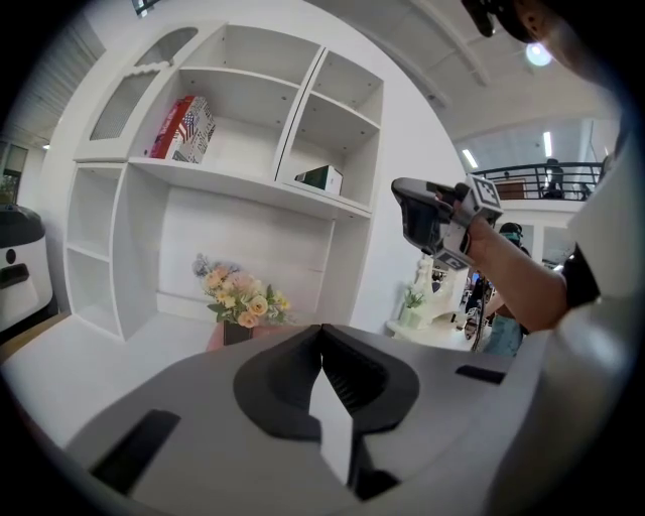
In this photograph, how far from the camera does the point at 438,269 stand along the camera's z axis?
112.3cm

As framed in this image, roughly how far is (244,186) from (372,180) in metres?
0.377

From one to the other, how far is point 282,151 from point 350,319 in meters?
0.525

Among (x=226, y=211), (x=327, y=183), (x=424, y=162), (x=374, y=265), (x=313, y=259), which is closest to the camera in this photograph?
(x=327, y=183)

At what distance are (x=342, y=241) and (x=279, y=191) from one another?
306 mm

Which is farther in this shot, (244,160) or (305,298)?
(305,298)

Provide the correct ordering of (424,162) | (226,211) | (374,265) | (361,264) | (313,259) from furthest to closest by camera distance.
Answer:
1. (424,162)
2. (374,265)
3. (313,259)
4. (226,211)
5. (361,264)

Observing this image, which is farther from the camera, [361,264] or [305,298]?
[305,298]

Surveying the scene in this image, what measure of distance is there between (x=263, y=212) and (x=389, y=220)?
0.648 m

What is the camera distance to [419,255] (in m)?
0.951

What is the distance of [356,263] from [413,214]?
26.9 centimetres

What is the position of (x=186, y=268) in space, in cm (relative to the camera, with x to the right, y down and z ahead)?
(-52.2, 5.5, 47.8)

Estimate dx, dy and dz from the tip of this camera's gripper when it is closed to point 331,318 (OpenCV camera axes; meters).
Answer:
(0.030, 0.197, 0.452)

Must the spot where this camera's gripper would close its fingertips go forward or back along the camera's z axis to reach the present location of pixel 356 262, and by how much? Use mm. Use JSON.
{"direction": "forward", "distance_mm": 374}

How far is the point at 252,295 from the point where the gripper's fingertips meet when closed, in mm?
266

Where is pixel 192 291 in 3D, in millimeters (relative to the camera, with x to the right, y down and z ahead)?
(-511, 149, 493)

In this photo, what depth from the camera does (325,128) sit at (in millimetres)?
472

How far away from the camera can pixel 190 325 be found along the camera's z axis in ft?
1.454

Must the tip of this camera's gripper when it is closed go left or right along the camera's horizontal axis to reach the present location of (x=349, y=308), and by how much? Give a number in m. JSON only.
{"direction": "right", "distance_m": 0.083}

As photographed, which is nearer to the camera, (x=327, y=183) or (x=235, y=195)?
(x=327, y=183)

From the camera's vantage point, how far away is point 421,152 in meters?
0.849

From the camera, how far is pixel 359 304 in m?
0.796

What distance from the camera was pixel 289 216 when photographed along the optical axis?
1.962 feet

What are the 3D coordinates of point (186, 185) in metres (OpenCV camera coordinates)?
(-0.490, -0.251, 0.419)

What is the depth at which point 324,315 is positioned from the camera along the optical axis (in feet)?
2.015

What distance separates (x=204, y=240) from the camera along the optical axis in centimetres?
49.3

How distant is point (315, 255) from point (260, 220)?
0.893ft
